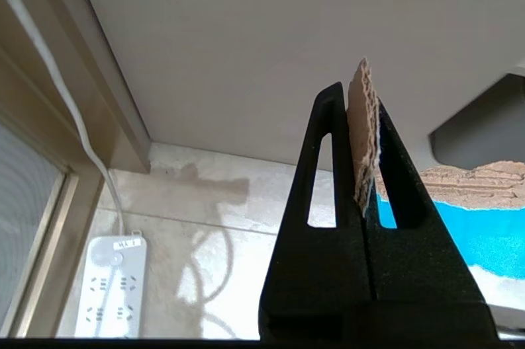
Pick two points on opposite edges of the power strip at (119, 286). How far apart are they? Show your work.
Actual span ≈ 9.0 cm
Edges: (82, 283), (142, 288)
Span in pixels = √((142 - 82)² + (288 - 283)²) = 60 px
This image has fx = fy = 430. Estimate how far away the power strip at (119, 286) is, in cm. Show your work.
Depth = focal length × actual span / span in pixels = 430 × 9.0 / 60 = 64.5 cm
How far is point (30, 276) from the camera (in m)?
0.569
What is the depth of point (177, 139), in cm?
76.4
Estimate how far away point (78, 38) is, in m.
0.422
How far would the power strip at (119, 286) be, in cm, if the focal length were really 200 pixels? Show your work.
Depth = focal length × actual span / span in pixels = 200 × 9.0 / 60 = 30.0 cm
